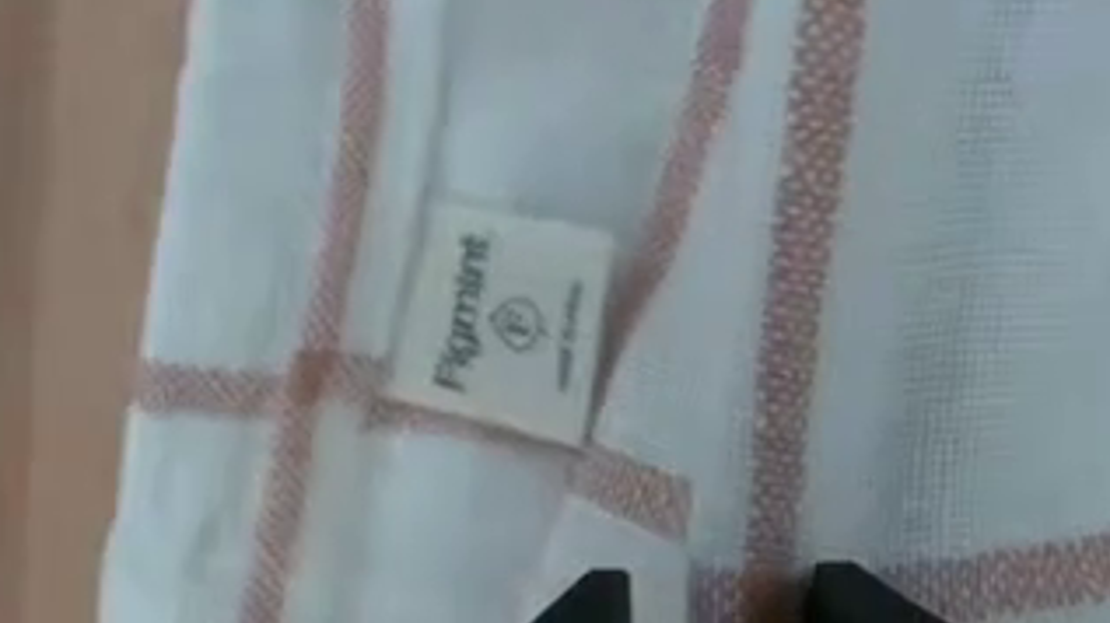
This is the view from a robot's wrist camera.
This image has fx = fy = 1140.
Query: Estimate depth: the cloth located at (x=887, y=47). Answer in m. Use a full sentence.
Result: The cloth located at (x=887, y=47) appears at a camera distance of 0.109 meters.
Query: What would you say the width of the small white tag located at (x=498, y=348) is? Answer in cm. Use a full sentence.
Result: A grasp on the small white tag located at (x=498, y=348) requires a jaw opening of about 2.3 centimeters.
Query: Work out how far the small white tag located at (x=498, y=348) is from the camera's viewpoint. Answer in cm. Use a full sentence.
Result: Seen from the camera, the small white tag located at (x=498, y=348) lies at a depth of 13.3 centimeters.
